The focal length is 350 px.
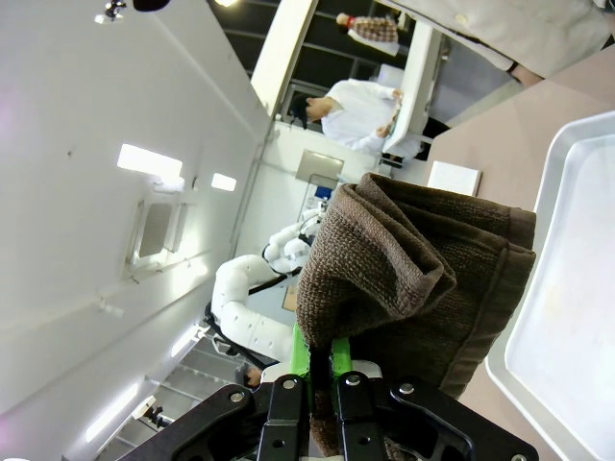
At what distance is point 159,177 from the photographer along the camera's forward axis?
286.0 centimetres

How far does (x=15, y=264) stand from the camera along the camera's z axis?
1.430 m

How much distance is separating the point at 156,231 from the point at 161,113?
3.631 ft

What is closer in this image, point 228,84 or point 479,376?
point 479,376

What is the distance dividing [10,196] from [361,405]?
76.64 inches

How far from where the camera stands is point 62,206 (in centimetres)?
174.5

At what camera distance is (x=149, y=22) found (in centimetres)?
193.8

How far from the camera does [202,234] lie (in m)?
4.268

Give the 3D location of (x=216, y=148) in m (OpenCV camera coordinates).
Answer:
(-1.072, -1.047, 3.972)

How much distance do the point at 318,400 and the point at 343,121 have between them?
92.90 inches

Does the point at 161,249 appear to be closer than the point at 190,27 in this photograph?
No

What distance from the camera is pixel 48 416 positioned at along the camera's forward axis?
178.6 cm

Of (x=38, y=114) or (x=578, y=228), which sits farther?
(x=38, y=114)

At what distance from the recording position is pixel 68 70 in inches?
56.32

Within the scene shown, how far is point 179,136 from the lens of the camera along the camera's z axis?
2996mm

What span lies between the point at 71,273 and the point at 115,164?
815 millimetres

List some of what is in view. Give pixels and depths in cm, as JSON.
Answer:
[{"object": "folded brown cloth", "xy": [413, 278], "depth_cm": 10.5}]

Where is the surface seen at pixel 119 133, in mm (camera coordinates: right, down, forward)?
(-1302, -715, 2127)
